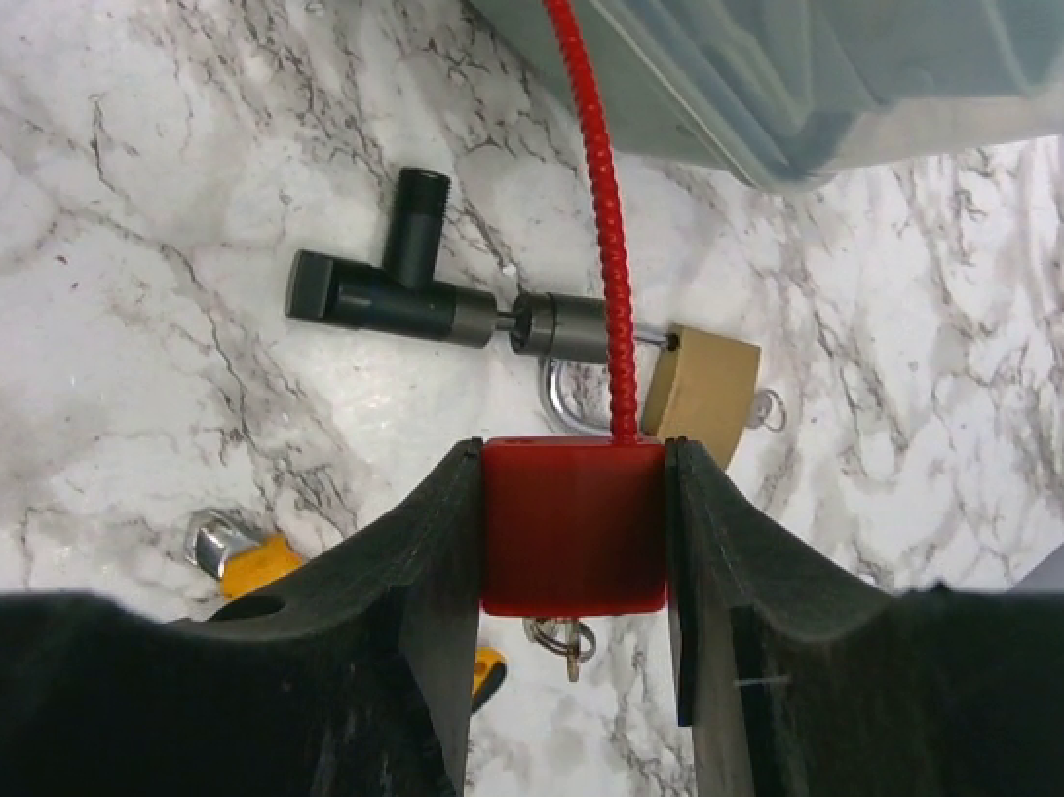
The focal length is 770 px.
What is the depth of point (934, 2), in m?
0.160
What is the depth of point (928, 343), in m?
0.473
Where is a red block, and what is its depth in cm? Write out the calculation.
Pixel: (571, 505)
Opposite edges: (573, 439), (573, 616)
Apparent span = 616 − 439 = 177 px
Physical span ≈ 3.1 cm
Depth = focal length × physical span ÷ apparent span = 770 × 3.1 ÷ 177 = 13.5 cm
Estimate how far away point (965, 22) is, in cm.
15.9
